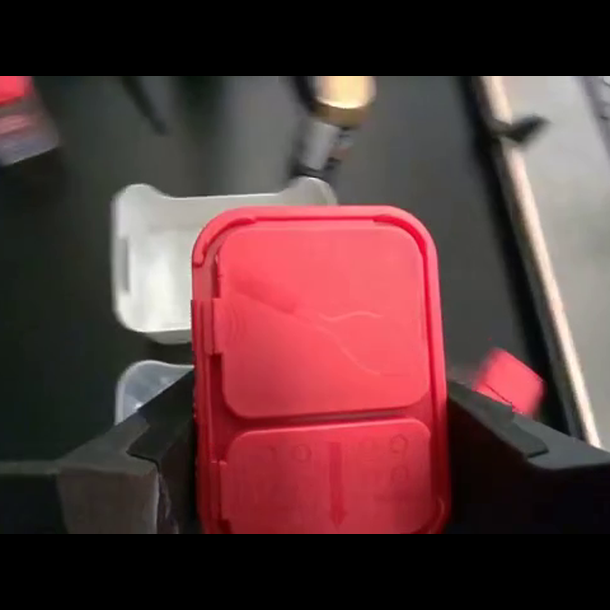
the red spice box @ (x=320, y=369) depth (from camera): 7.7 cm
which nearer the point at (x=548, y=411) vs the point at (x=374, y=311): the point at (x=374, y=311)
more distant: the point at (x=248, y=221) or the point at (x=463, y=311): the point at (x=463, y=311)
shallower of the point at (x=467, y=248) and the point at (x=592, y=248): the point at (x=467, y=248)
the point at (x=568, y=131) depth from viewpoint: 182.0 cm
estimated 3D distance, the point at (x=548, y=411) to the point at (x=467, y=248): 19.7 cm
